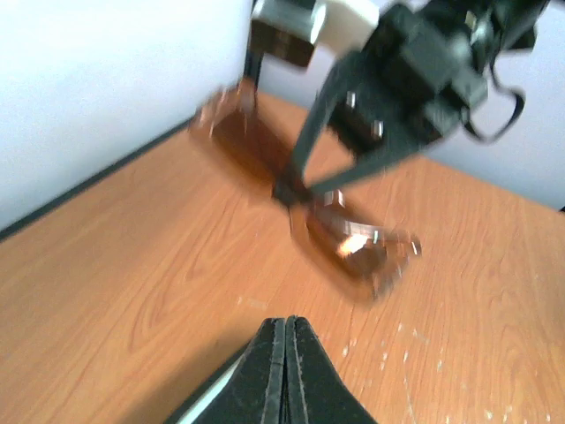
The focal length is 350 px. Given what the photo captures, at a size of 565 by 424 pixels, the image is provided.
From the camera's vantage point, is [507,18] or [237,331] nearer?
[507,18]

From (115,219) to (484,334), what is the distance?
18.49 inches

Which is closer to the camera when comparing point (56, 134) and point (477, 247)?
point (56, 134)

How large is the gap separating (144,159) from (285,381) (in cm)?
51.1

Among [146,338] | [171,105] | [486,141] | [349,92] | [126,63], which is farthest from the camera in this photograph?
[486,141]

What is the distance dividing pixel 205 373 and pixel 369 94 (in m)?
0.276

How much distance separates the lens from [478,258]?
0.505 metres

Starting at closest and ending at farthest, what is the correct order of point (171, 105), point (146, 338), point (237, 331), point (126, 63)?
point (146, 338), point (237, 331), point (126, 63), point (171, 105)

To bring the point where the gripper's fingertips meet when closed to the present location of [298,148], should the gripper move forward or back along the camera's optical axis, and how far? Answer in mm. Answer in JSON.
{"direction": "forward", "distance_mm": 90}

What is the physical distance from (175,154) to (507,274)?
1.735 feet

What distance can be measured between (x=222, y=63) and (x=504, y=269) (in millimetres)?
623

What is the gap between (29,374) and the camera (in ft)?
0.949

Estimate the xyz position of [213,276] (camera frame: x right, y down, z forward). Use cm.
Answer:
(-7.6, 7.2, 39.7)

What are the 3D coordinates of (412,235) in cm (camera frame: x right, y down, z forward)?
(19.9, 3.3, 51.5)

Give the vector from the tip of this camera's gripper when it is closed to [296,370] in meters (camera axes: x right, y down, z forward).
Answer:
(0.002, -0.003, -0.026)

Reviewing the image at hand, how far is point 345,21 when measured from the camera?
195mm

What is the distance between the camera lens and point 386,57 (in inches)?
6.83

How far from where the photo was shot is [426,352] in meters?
0.376

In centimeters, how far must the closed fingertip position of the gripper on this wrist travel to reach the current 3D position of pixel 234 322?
28.0

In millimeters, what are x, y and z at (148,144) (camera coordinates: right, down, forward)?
(-215, -113, 566)

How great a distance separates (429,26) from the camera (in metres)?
0.158

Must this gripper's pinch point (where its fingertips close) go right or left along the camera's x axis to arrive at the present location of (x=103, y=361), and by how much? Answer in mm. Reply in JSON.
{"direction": "left", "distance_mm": 159}

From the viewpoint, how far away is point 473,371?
14.54 inches

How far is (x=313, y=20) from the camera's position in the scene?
19.0 centimetres

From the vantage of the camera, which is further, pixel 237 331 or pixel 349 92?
pixel 237 331

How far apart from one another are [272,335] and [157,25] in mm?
549

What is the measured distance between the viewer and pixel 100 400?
28.5cm
